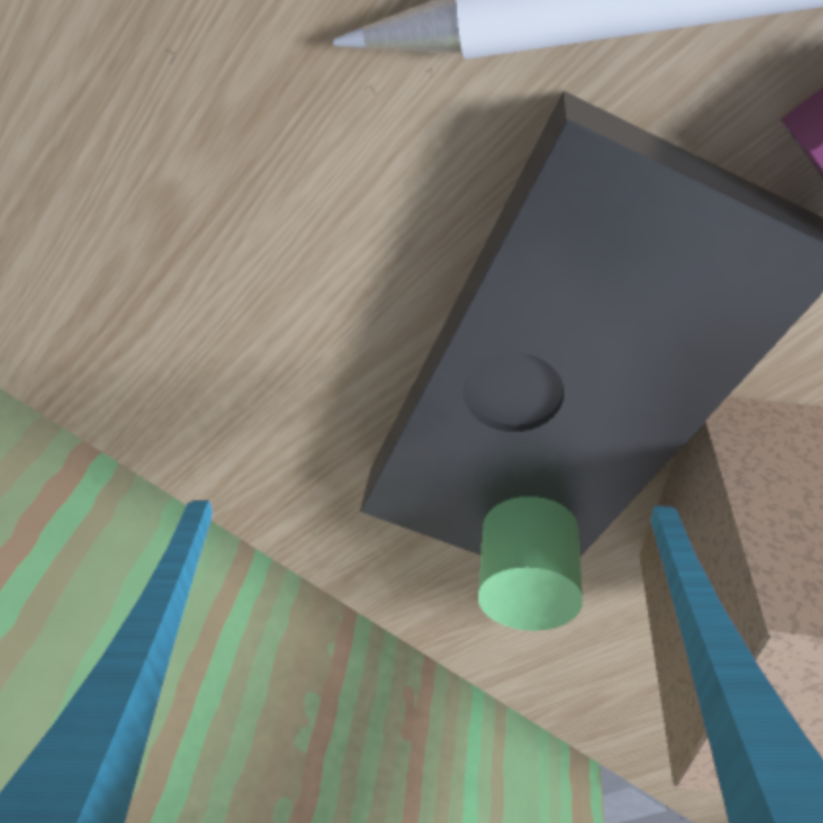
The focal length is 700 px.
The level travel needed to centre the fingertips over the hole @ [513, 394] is 19 mm.
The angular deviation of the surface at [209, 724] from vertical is 0 degrees.
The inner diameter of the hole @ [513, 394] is 29 mm.
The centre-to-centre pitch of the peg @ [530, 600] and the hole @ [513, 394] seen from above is 58 mm.
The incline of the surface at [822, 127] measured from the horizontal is 89 degrees.
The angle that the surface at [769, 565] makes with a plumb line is 0 degrees.
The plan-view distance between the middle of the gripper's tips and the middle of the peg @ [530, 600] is 70 mm.
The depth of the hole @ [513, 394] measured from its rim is 3 mm.
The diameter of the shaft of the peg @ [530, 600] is 32 mm.
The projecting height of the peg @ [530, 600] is 29 mm.
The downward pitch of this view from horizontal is 50 degrees.
